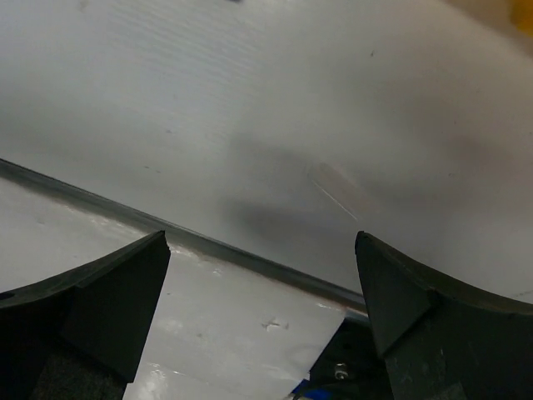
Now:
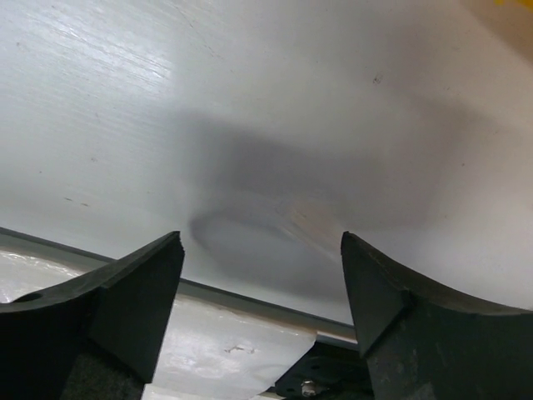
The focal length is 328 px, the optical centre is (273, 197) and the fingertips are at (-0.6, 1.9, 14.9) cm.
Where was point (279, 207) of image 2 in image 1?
[311, 173]
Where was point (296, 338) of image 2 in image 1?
[327, 313]
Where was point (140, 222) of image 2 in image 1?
[197, 186]
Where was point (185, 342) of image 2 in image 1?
[223, 315]
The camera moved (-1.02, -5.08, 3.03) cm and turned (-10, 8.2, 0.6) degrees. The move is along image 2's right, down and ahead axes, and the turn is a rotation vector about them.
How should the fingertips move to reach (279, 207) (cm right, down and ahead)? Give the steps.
In image 1: (311, 173)
Lens distortion: small
With the camera's turn undone = (311, 173) rotated by (10, -8.2, -0.6) degrees = (264, 114)
Shift in y = 114 − 207 = -93 px
Pixels from centre = 114 − 197 = -83 px
Depth = (focal length × move down − pixels from centre × move ahead) ÷ shift = (328 × (-5.08) − (-83) × 3.03) ÷ (-93) = (-1666.24 − (-251.49)) ÷ (-93) = -1414.75 ÷ (-93) = 15.2 cm
Right of the camera = (x − centre x) × depth ÷ focal length = (279 − 273) × 15.2 ÷ 328 = 0.3 cm
Down from the camera = (y − centre y) × depth ÷ focal length = (207 − 197) × 15.2 ÷ 328 = 0.5 cm
Offset = (right, down, depth) − fingertips = (0.3, 0.5, 15.2) − (-0.6, 1.9, 14.9) = (0.9, -1.4, 0.3) cm
Is that point where the fingertips would close? maybe
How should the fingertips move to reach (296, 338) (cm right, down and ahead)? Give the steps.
In image 1: (327, 313)
Lens distortion: small
With the camera's turn undone = (327, 313) rotated by (10, -8.2, -0.6) degrees = (279, 250)
Shift in y = 250 − 338 = -88 px
Pixels from centre = 250 − 197 = 53 px
Depth = (focal length × move down − pixels from centre × move ahead) ÷ shift = (328 × (-5.08) − 53 × 3.03) ÷ (-88) = (-1666.24 − 160.59) ÷ (-88) = -1826.83 ÷ (-88) = 20.8 cm
Right of the camera = (x − centre x) × depth ÷ focal length = (296 − 273) × 20.8 ÷ 328 = 1.5 cm
Down from the camera = (y − centre y) × depth ÷ focal length = (338 − 197) × 20.8 ÷ 328 = 8.9 cm
Offset = (right, down, depth) − fingertips = (1.5, 8.9, 20.8) − (-0.6, 1.9, 14.9) = (2.1, 7.0, 5.9) cm
Is that point where the fingertips would close? no
